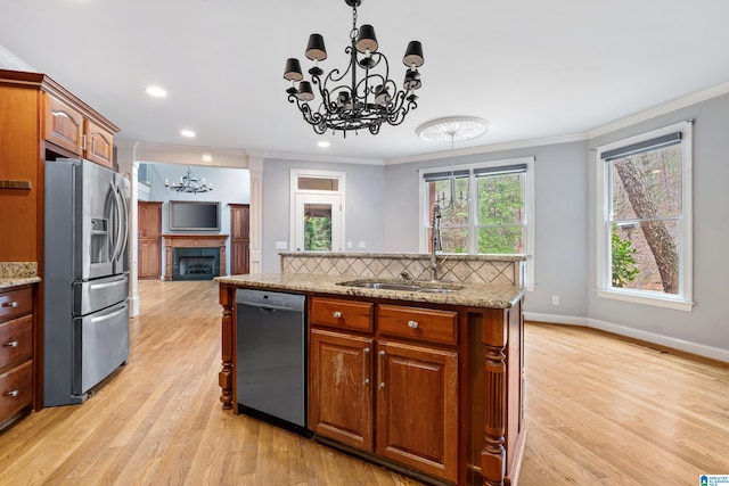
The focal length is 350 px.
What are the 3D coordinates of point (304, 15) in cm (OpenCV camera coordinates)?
(-38, -146, 221)

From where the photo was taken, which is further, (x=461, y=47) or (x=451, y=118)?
(x=451, y=118)

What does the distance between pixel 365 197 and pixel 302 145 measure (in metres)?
1.44

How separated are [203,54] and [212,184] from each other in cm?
837

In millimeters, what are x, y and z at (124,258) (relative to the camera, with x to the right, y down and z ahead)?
(-2096, 139, 3021)

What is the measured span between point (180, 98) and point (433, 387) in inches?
140

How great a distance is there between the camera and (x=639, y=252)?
4.03 metres

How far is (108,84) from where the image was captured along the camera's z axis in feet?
10.3

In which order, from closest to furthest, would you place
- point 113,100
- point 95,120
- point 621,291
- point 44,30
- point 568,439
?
point 568,439 → point 44,30 → point 95,120 → point 113,100 → point 621,291

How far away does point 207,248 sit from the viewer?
10.3 meters

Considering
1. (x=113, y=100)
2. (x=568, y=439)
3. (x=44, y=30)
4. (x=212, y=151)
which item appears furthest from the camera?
(x=212, y=151)

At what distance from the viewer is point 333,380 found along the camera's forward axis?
183cm

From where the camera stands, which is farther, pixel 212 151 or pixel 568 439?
pixel 212 151

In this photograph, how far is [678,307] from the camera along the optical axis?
357 cm

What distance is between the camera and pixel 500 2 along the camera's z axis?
2090 millimetres

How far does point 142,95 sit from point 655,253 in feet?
18.6

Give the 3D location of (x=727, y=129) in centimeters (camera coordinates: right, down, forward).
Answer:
(337, -106, 321)

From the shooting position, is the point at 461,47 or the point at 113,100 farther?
the point at 113,100

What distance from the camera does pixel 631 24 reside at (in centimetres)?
230

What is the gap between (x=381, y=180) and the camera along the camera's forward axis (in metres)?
6.12

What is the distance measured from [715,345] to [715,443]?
1.95 m

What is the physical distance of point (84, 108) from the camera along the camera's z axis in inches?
109

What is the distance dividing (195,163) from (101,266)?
3.13 m
